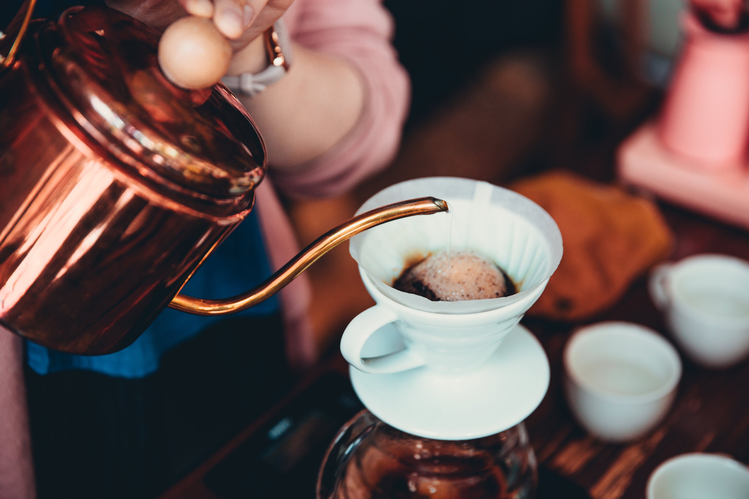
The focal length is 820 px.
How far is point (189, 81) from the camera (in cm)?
36.6
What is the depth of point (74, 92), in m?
0.36
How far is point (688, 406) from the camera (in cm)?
63.8
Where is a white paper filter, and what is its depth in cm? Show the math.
Position in the image: (470, 230)
Edges: (350, 239), (560, 238)
Span in the image = √((560 − 350)² + (239 − 238)²) = 210 px
True span ≈ 11.6 cm
Distance from the camera = focal length × true span / span in the image = 820 × 11.6 / 210 = 45.3 cm
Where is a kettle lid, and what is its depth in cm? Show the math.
Position in the image: (149, 105)
Edges: (46, 25), (255, 186)
Span in the image = √((255 − 46)² + (186 − 25)²) = 264 px
True span ≈ 11.8 cm
Distance from the camera = focal length × true span / span in the image = 820 × 11.8 / 264 = 36.7 cm
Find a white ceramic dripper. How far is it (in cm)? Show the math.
Position in the image: (453, 337)
Edges: (431, 437), (478, 182)
Span in the image = √((478 − 431)² + (437 − 182)²) = 259 px
True span ≈ 14.3 cm
Distance from the camera = focal length × true span / span in the image = 820 × 14.3 / 259 = 45.3 cm
